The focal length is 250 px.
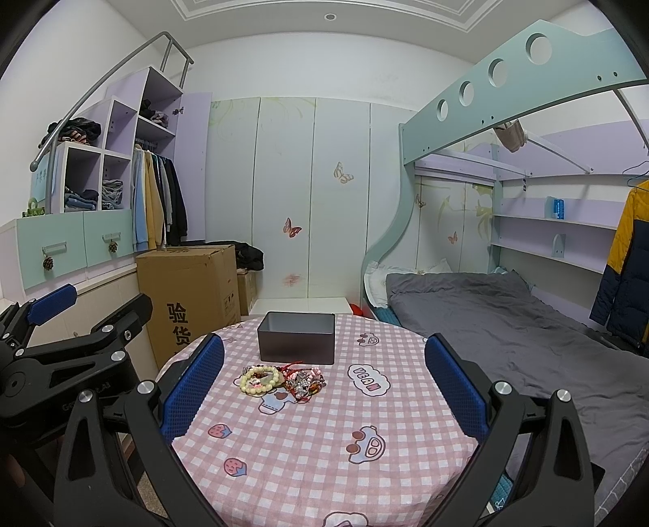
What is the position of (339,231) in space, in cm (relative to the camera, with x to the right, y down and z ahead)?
(11.2, -22.3, 169.5)

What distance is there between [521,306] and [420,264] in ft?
2.732

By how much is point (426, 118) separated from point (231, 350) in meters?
1.428

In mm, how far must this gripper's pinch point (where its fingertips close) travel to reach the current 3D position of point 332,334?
315

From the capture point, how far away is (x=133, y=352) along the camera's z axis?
0.891m

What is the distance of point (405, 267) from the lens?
176.2 cm

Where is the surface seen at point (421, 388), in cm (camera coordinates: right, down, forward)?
(16.2, 20.4, 35.5)

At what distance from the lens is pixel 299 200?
1637 millimetres

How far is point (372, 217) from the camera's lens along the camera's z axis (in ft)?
5.534

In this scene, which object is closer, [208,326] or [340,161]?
[208,326]

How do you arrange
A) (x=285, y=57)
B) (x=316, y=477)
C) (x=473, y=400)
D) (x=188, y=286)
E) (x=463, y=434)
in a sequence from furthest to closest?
(x=285, y=57)
(x=188, y=286)
(x=463, y=434)
(x=316, y=477)
(x=473, y=400)

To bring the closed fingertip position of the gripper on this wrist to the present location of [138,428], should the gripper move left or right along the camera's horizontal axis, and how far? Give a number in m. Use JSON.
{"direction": "left", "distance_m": 0.052}

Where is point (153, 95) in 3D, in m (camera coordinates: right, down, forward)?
(-1.206, -1.205, 1.169)

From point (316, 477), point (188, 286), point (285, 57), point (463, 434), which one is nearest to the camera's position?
point (316, 477)

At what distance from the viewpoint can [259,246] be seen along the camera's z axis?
5.496 ft

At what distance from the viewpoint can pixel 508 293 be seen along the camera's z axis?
4.191 feet

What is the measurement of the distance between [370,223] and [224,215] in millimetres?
1006

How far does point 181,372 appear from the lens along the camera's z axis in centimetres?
7.4

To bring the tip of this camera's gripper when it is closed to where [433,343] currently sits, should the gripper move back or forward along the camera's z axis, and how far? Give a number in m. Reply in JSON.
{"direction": "back", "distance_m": 0.030}

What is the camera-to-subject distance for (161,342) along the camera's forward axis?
102.8 cm

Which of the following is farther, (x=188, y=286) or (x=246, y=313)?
(x=246, y=313)

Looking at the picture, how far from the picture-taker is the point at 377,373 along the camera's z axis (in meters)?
0.408

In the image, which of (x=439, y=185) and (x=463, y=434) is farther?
(x=439, y=185)

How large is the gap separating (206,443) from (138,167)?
4.473 ft

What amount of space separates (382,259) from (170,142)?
1754 mm

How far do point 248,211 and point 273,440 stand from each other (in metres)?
1.551

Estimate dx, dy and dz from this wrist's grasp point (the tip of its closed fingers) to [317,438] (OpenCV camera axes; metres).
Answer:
(-0.009, 0.184, 0.135)
